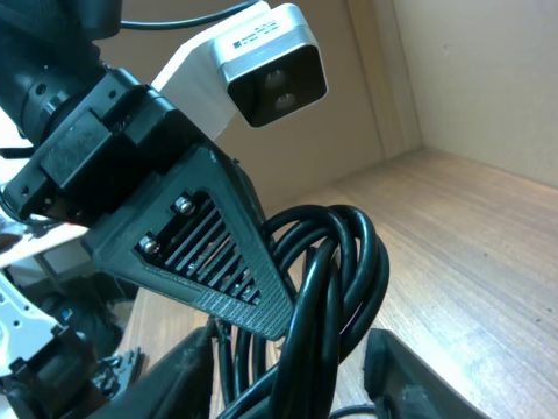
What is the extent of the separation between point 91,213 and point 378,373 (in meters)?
0.123

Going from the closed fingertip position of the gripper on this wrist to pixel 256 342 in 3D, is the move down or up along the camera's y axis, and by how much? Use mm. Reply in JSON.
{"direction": "down", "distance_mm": 19}

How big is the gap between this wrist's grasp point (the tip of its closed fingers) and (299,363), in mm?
9

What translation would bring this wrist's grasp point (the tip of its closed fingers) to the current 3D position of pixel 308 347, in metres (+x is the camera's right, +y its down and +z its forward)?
(0.004, 0.004, 0.009)

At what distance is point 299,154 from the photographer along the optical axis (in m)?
0.956

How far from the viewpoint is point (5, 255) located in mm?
2079

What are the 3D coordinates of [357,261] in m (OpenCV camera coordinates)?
(0.027, 0.017, 0.127)

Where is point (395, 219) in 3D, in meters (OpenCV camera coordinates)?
(0.224, 0.019, 0.708)

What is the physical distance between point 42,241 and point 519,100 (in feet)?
7.347

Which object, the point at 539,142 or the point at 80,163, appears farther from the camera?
the point at 539,142

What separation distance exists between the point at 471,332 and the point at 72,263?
2.368 meters

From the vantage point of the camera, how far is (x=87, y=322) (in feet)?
7.262

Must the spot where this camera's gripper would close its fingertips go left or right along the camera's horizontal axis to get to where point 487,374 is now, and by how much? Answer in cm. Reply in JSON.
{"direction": "right", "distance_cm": 20.8}

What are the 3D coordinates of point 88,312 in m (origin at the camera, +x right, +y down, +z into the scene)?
(-1.128, 0.613, 2.288)

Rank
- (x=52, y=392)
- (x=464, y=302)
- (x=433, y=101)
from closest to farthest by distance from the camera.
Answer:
(x=52, y=392)
(x=464, y=302)
(x=433, y=101)

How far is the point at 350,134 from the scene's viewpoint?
3.127 feet

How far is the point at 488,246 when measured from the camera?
0.540 meters

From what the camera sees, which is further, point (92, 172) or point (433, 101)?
point (433, 101)

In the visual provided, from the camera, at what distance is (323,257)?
0.124 meters

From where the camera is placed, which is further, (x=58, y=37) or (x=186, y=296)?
(x=58, y=37)

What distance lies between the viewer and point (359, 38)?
0.885m

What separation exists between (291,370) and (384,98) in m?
0.928

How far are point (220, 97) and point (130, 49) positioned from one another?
80.5cm

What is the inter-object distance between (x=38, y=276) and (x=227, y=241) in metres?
2.555

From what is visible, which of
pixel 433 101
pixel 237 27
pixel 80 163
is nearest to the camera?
pixel 80 163

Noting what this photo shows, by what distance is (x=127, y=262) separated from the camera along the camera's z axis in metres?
0.150

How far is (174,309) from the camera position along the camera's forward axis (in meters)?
0.721
